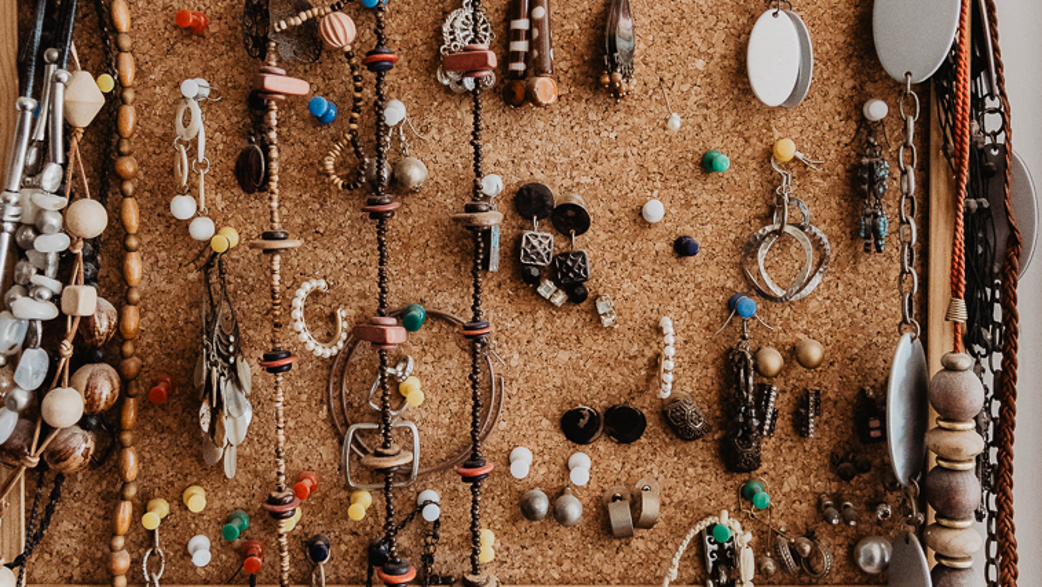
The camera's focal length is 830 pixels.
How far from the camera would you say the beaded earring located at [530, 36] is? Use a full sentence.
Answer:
Seen from the camera, the beaded earring located at [530, 36] lies at a depth of 34.2 centimeters.
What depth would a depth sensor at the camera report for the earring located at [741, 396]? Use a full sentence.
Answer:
From the lens, the earring located at [741, 396] is about 34.9 centimeters away.
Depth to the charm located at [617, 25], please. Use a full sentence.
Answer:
From the lens, the charm located at [617, 25] is about 33.7 centimeters away.
